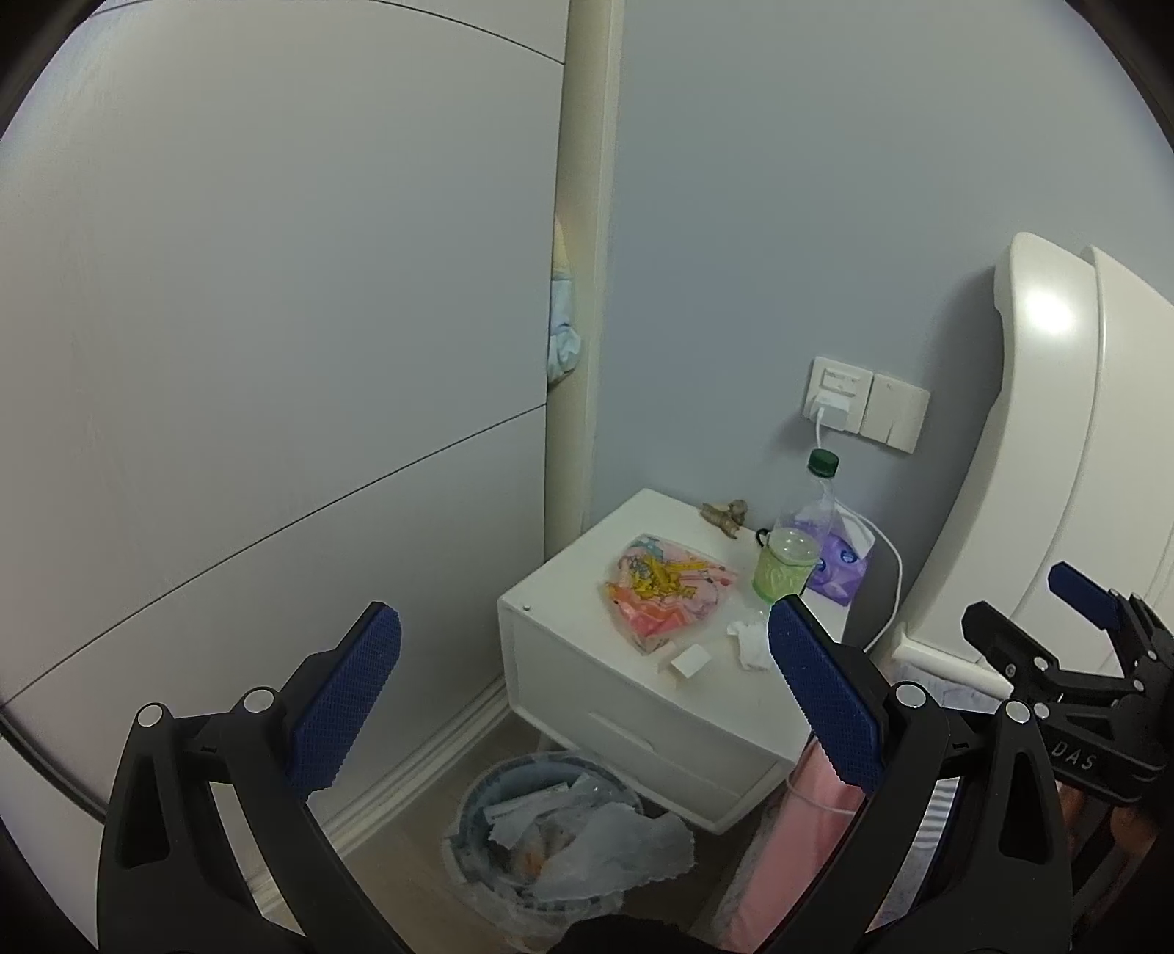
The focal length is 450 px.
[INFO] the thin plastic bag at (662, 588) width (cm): 11.1
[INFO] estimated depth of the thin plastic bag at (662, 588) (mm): 487
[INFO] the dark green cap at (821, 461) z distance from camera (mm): 399
